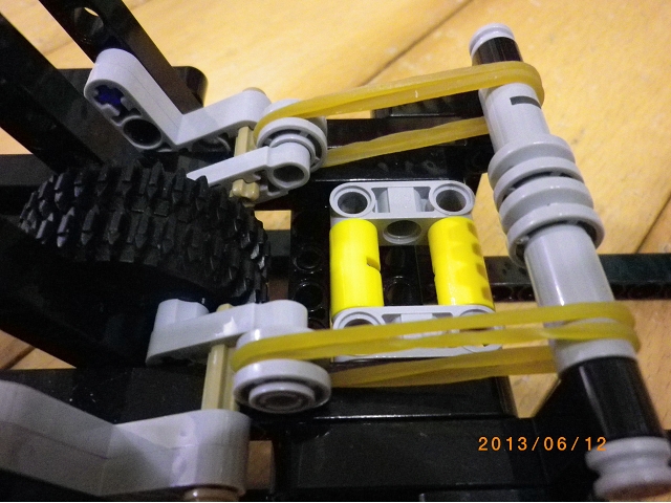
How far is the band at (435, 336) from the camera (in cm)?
6.1
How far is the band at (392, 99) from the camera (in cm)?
8.6
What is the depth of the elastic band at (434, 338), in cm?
6.1
